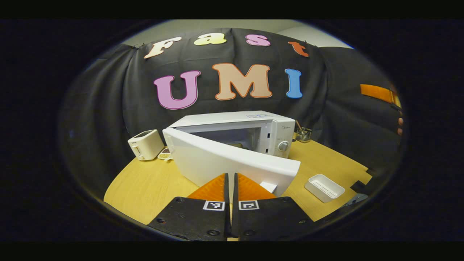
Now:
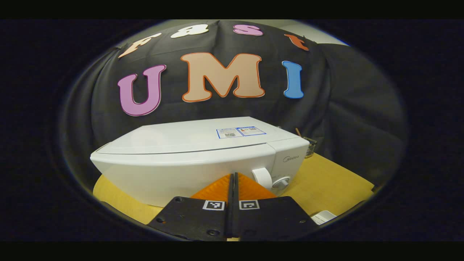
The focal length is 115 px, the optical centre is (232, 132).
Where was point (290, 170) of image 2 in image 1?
[286, 136]
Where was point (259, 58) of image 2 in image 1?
[268, 67]
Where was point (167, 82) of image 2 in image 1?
[202, 85]
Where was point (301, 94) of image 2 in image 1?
[300, 94]
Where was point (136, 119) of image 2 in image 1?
[174, 111]
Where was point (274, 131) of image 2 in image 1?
[279, 116]
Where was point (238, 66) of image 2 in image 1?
[253, 74]
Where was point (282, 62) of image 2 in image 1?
[285, 70]
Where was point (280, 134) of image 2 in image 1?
[282, 117]
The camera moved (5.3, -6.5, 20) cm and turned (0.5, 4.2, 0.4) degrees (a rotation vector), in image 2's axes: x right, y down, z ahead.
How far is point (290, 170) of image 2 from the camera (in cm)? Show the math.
Match in image 1: (286, 136)
Lens distortion: too large to triangulate
Depth ≈ 19.0 cm
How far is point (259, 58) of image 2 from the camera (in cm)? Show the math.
Match in image 1: (268, 67)
Lens distortion: too large to triangulate
Depth ≈ 45.0 cm
